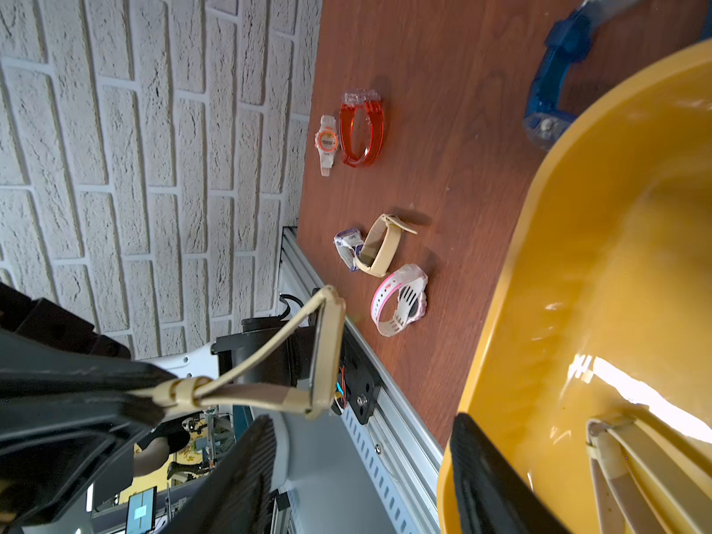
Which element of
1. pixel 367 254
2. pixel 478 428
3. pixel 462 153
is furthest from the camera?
pixel 367 254

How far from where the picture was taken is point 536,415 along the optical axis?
0.172 m

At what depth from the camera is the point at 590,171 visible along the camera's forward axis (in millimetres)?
113

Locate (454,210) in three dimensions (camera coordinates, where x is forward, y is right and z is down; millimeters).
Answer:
(231, 76, -41)

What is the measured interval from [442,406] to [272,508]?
585mm

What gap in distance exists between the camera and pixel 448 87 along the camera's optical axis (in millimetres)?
230

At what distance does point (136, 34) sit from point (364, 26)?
33.1 centimetres

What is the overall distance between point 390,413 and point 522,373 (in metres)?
0.200

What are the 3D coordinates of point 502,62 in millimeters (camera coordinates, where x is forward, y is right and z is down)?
(190, 95, -124)

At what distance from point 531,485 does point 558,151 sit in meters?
0.180

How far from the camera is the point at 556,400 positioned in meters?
0.165

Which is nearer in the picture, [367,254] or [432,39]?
[432,39]

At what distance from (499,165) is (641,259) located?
0.309ft

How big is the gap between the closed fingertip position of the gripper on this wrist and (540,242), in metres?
0.099

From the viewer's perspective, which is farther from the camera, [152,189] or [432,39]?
[152,189]

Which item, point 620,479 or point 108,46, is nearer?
point 620,479

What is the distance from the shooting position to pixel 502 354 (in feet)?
0.464

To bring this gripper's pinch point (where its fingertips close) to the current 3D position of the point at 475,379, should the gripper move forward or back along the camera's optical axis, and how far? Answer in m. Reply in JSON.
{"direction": "forward", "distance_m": 0.045}

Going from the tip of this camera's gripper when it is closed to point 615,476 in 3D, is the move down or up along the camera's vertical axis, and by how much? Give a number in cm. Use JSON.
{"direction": "down", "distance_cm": 3.9}

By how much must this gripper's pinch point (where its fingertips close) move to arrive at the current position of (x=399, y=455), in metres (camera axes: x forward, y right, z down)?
(0.217, 0.042, 0.133)

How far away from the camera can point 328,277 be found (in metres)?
0.445

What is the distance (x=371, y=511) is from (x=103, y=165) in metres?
0.590

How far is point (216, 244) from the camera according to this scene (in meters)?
0.592

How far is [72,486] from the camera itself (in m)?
0.120

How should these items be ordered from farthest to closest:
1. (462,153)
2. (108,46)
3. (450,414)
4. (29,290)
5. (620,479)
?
1. (29,290)
2. (108,46)
3. (450,414)
4. (462,153)
5. (620,479)

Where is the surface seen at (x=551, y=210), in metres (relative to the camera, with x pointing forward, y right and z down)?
(0.118, 0.078, -0.021)

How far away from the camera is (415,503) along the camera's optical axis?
28.8 centimetres
